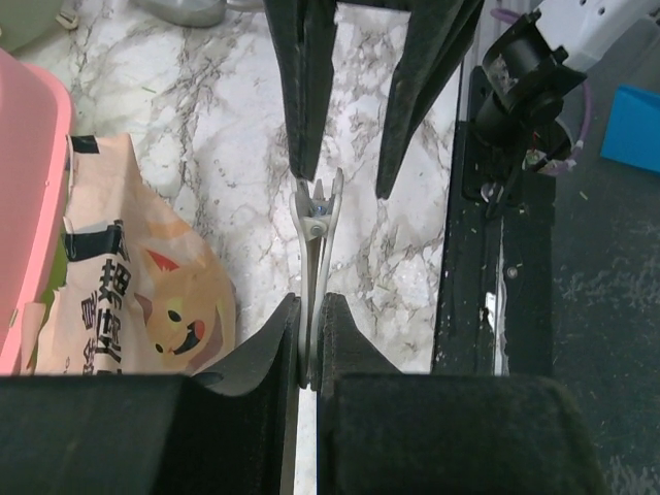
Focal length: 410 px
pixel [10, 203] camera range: 31.5 cm
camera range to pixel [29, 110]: 34.1 cm
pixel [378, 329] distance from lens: 42.0 cm
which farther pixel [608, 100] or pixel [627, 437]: Pixel [608, 100]
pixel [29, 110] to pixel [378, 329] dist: 37.5 cm
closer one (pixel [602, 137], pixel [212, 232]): Pixel [212, 232]
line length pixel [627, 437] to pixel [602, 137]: 36.1 cm
